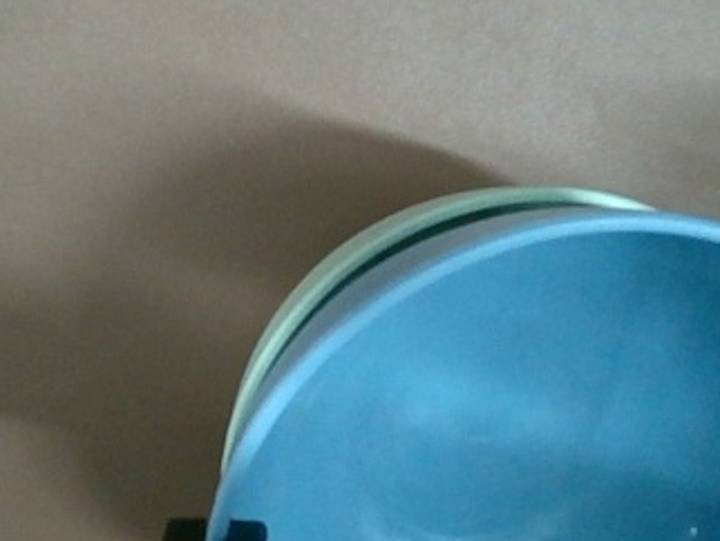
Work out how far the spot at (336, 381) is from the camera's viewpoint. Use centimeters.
18.5
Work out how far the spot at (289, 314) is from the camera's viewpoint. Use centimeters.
17.9
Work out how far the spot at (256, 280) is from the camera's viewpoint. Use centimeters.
22.6
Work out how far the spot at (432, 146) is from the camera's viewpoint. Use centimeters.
22.7
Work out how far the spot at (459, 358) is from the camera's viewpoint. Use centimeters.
19.1
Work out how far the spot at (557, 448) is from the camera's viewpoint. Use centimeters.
20.2
